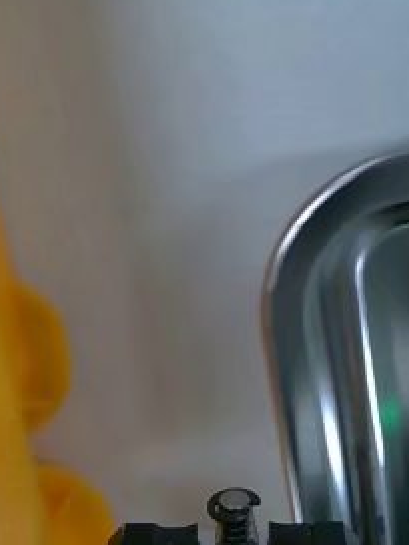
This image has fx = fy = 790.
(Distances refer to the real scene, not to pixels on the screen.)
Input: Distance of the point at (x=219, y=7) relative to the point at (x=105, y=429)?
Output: Roughly 12.5 centimetres in a straight line.
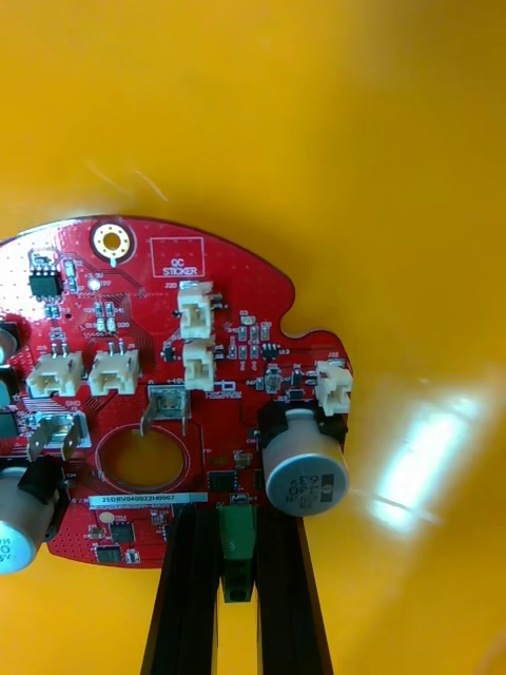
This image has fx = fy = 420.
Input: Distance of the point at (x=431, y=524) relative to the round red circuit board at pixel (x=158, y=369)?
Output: Roughly 8.6 centimetres in a straight line.
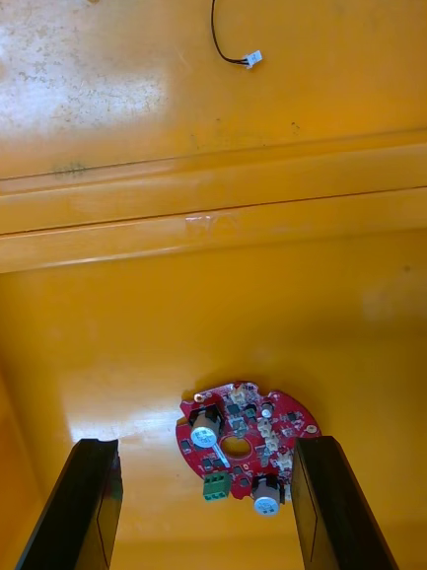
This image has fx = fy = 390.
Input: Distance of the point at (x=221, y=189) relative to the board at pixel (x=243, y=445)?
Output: Roughly 17.7 centimetres in a straight line.
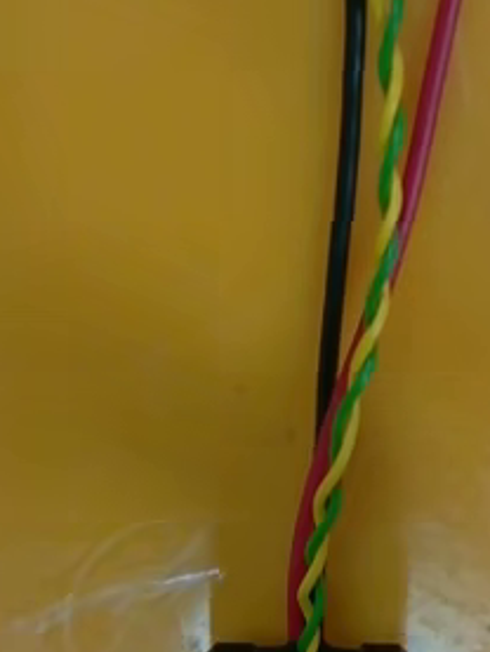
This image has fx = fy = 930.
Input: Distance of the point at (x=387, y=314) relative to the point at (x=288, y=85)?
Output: Roughly 2.6 centimetres in a straight line.
